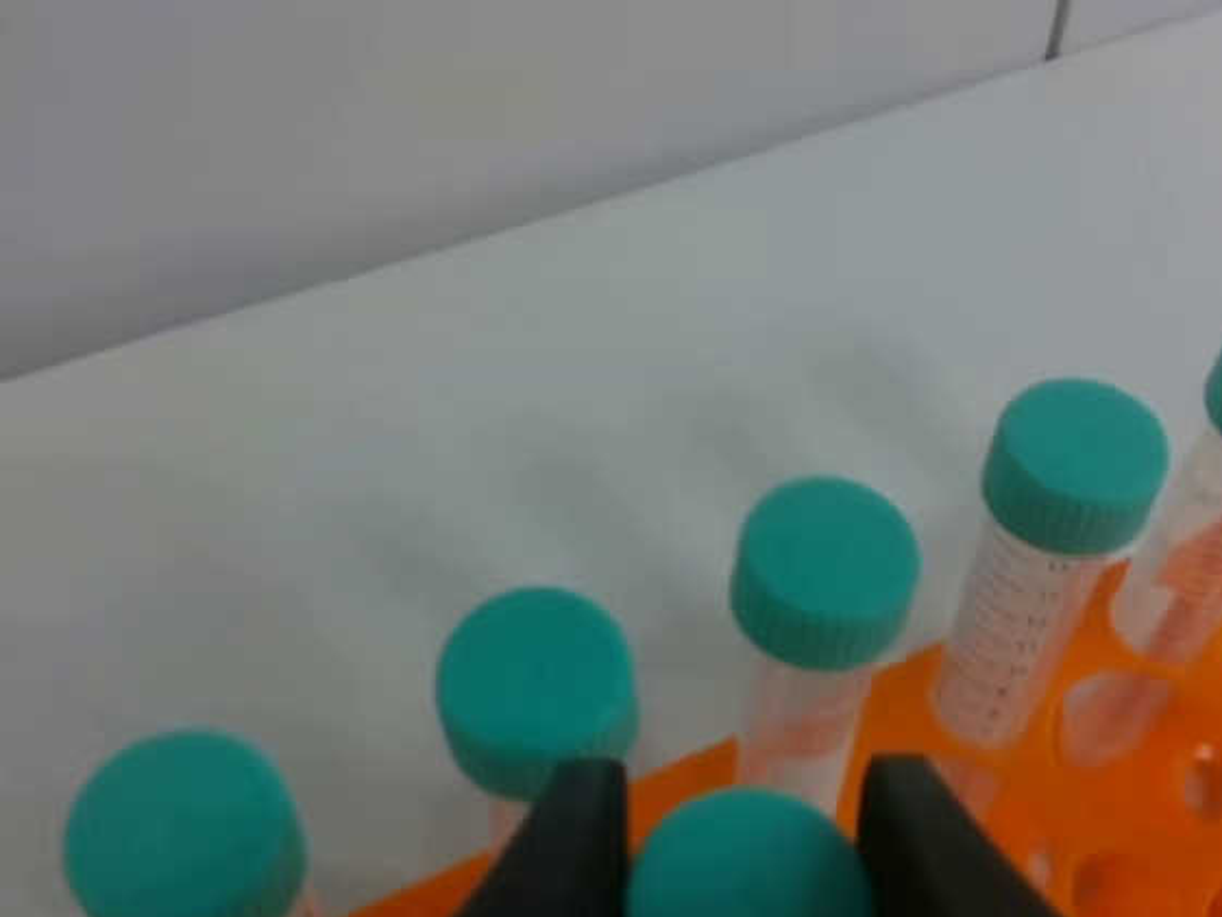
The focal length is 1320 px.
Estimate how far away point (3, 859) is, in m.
0.233
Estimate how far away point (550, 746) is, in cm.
12.4
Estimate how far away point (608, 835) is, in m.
0.104
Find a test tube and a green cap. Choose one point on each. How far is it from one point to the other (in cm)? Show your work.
Test tube: pixel (824, 576), depth ~ 14.0 cm
Green cap: pixel (186, 844), depth ~ 12.0 cm
Offset in the image plane ~ 6.4 cm
Depth offset = 14.0 - 12.0 = 2.0 cm
Straight-line distance = sqrt(offset in the image plane**2 + depth offset**2) = sqrt(6.4**2 + 2.0**2) = 6.7 cm
